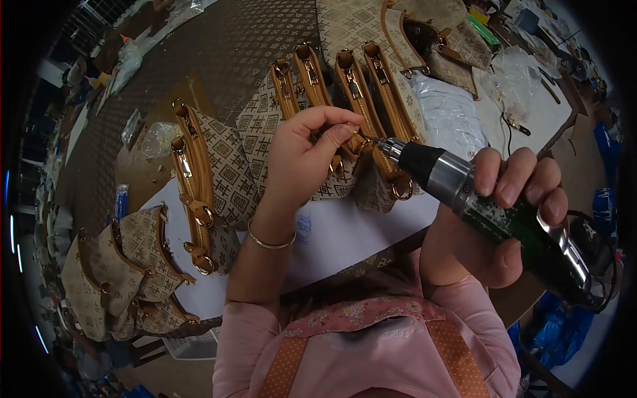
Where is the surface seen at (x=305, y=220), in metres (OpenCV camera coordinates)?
(-0.027, 0.032, 0.361)

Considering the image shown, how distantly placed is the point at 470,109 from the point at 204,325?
76.3 cm

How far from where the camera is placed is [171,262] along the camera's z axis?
0.358 meters

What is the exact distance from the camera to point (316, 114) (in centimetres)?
17.4

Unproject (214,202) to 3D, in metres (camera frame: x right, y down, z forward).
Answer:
(-0.128, 0.000, 0.222)

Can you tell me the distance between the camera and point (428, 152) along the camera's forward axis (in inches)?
5.02

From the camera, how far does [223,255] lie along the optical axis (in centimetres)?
26.4

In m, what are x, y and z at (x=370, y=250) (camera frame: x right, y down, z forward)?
(0.085, 0.084, 0.340)

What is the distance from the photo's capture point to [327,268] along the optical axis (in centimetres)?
34.7

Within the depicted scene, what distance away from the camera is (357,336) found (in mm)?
216

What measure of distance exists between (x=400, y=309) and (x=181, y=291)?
45.6 cm

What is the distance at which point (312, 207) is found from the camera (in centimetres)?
36.2

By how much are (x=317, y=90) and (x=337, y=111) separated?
4.27 inches

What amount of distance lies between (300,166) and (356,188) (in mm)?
167

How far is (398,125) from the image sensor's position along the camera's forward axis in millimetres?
241

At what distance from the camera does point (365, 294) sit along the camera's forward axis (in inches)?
14.85

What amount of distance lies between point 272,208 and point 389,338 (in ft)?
0.658
